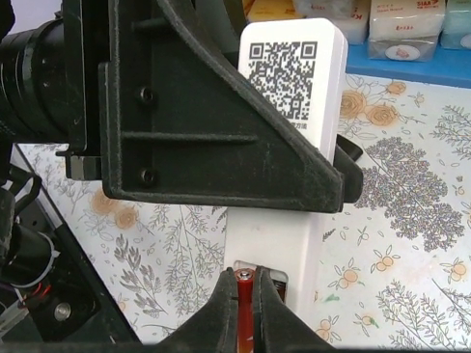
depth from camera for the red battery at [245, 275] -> about 13.7 cm
